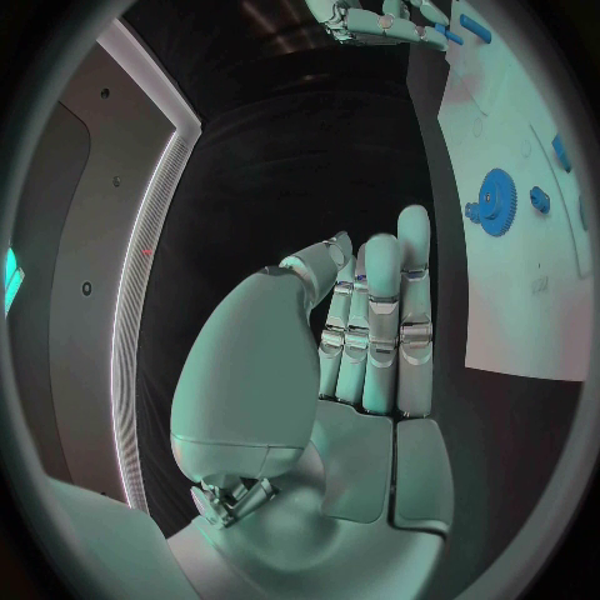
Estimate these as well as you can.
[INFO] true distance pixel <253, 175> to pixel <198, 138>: 98.6 centimeters.
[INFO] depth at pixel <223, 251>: 84.4 centimeters.
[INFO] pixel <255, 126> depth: 86.8 centimeters.
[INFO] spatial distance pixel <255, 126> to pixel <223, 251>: 70.6 centimeters.
